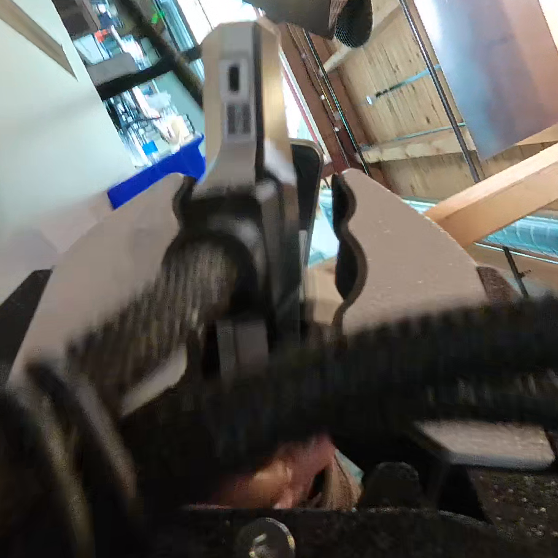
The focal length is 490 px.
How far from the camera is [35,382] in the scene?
0.240 ft

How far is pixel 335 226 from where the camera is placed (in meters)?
0.117

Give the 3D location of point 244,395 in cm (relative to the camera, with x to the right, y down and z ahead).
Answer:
(-0.5, 1.6, 7.5)

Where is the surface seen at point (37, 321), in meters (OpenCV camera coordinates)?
(-0.040, 0.006, 0.082)

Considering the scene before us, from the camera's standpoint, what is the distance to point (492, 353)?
0.068 m

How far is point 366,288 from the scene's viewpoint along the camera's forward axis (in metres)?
0.090

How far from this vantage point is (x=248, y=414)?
2.88 inches

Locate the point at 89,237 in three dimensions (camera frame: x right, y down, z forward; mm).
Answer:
(-39, -9, 100)

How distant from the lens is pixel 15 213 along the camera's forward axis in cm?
22.7

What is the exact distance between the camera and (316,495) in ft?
0.937

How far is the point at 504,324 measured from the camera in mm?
69

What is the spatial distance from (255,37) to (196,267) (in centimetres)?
5.6

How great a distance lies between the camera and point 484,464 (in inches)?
2.60
